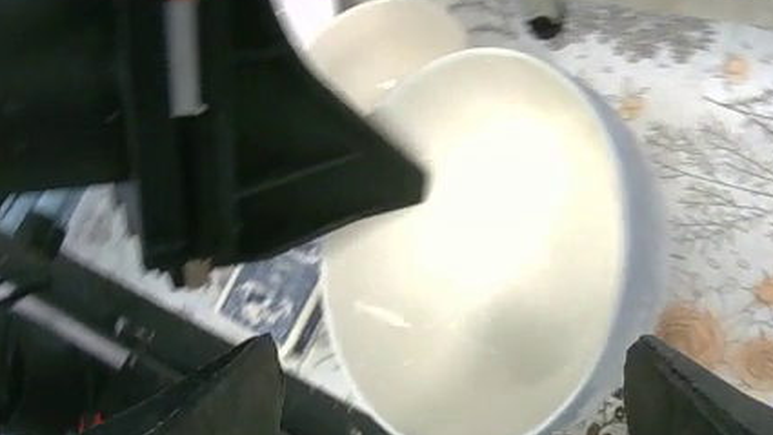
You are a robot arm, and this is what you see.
Is the white bowl at 493,286 leftward or rightward of the gripper?

Right.

What's the depth to the white bowl at 493,286?

27.8 centimetres.

